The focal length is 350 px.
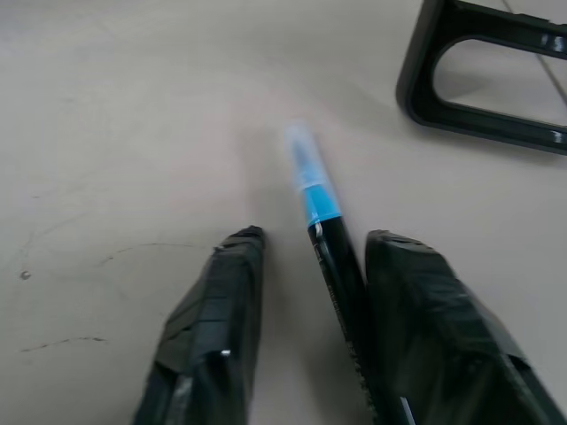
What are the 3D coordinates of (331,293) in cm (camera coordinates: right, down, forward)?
(1.3, 2.1, 9.1)

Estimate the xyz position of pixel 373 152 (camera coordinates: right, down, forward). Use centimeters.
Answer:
(3.1, -2.0, 11.8)

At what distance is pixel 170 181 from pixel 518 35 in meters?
0.115

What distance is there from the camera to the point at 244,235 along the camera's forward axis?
0.092m

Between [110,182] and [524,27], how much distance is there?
0.133 metres

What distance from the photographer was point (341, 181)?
0.113 metres

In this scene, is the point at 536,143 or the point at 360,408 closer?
the point at 360,408

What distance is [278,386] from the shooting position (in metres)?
0.086

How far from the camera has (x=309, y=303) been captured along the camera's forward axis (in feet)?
0.317

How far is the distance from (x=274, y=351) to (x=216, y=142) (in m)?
0.066

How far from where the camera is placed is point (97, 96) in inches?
4.61

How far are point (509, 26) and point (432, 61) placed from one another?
2.3 centimetres

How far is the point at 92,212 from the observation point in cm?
10.1

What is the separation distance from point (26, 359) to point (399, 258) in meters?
0.093

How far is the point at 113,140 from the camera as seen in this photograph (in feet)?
0.364

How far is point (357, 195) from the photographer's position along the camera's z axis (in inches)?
4.40

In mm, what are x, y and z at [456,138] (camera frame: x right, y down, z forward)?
(62, -27, 124)

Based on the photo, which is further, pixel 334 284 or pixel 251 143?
pixel 251 143

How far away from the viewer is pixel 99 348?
0.289ft
